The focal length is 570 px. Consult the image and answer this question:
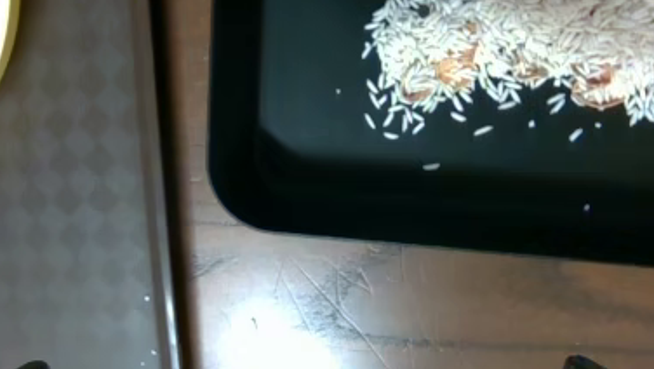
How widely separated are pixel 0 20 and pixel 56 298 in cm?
12.8

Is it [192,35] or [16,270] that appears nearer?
[192,35]

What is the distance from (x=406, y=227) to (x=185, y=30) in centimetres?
12.4

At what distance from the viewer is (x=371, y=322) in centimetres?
25.4

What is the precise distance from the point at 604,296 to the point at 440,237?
3.10 inches

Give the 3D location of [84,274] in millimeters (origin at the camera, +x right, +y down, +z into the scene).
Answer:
(-115, 42, 259)

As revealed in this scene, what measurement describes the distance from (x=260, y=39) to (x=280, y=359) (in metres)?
0.144

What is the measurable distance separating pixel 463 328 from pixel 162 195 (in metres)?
0.145

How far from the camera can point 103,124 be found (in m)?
0.246

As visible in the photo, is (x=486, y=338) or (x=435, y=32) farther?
(x=486, y=338)

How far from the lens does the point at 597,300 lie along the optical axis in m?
0.244

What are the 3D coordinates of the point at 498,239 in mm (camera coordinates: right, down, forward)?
(68, 22, 229)

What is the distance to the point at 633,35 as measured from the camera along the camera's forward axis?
0.710 ft

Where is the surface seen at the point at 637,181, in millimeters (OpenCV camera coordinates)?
(124, -1, 232)

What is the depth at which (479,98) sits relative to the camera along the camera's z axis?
0.231 m

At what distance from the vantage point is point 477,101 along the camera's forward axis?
0.758ft

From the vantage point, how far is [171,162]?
0.812 feet

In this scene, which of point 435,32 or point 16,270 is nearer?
point 435,32

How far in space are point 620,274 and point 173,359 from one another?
199 mm

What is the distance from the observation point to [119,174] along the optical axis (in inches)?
9.82

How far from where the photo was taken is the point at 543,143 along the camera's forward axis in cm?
23.2
